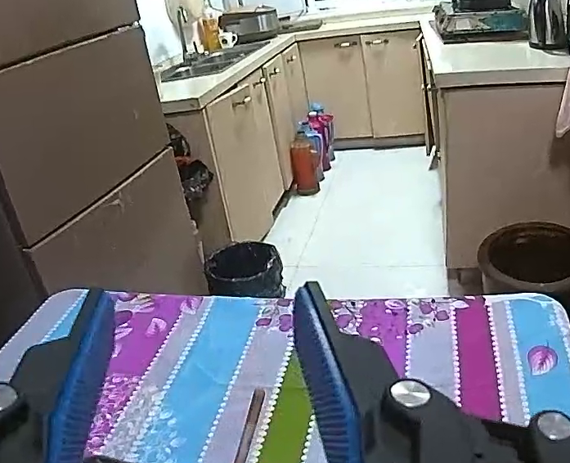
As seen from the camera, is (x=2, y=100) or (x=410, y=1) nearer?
(x=2, y=100)

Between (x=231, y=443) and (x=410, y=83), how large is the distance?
8.996 feet

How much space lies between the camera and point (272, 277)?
1676 millimetres

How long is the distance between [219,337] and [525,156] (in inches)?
50.05

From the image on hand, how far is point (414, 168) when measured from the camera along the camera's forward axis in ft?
9.205

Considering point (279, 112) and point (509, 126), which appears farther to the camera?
point (279, 112)

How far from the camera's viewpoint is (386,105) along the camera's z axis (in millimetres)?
2999

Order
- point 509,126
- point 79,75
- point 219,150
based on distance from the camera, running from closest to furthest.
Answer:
point 79,75 < point 509,126 < point 219,150

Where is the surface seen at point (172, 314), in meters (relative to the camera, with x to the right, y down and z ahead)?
(-0.158, 0.120, 0.699)

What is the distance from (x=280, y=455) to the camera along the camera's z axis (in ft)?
1.543

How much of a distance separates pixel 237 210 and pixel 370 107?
4.695ft

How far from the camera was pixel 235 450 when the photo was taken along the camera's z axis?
1.577 ft

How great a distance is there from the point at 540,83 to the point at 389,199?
1.242m

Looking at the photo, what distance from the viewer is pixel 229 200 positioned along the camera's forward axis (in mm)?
1925

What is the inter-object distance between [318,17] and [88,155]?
251.1cm

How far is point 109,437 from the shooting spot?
507 millimetres

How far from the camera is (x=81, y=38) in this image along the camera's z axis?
97.3cm

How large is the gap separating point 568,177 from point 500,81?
16.47 inches

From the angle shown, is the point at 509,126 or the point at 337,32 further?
the point at 337,32

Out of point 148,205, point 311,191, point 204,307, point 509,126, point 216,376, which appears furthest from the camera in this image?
point 311,191

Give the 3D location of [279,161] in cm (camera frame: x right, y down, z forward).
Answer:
(-2.7, -35.1, 252.3)

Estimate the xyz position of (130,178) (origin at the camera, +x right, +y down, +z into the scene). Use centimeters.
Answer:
(-37.3, -12.6, 117.3)

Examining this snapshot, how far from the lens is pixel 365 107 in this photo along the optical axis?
3.040 meters
